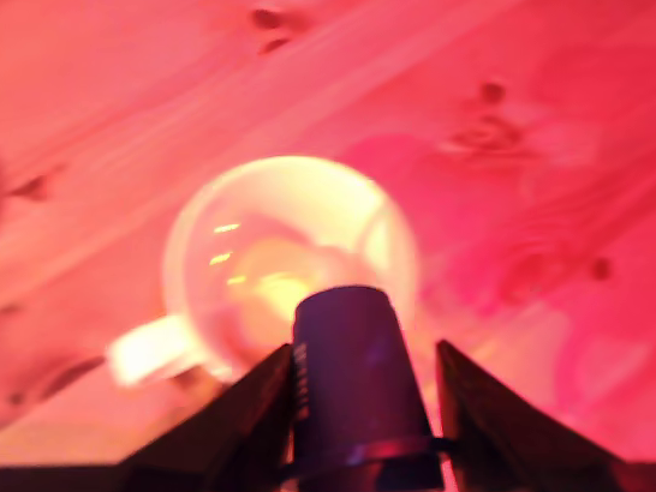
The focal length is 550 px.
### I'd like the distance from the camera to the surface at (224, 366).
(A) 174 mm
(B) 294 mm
A

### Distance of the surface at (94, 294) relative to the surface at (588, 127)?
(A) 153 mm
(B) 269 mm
B

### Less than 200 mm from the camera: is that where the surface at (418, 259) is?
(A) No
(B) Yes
A

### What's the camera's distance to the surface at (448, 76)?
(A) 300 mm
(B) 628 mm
A

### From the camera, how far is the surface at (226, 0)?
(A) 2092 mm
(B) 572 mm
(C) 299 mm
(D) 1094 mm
C

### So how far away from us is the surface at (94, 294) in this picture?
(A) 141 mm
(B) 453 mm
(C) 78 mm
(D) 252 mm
D

